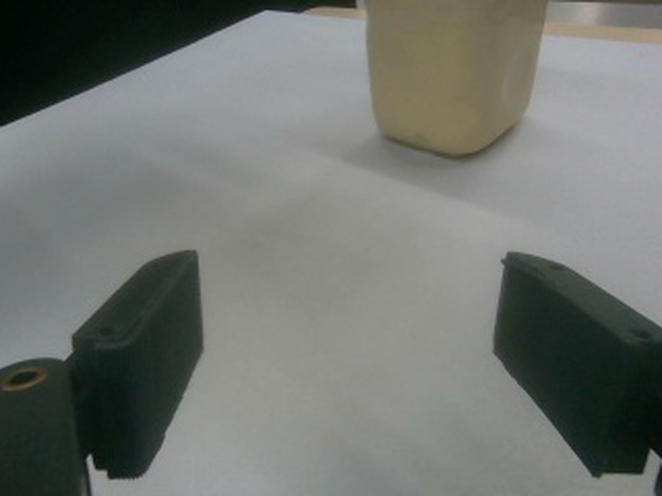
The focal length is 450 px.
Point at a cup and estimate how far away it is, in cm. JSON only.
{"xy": [452, 48], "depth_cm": 23.2}
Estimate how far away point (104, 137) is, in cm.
39.4
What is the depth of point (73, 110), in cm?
45.5
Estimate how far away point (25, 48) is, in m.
0.507
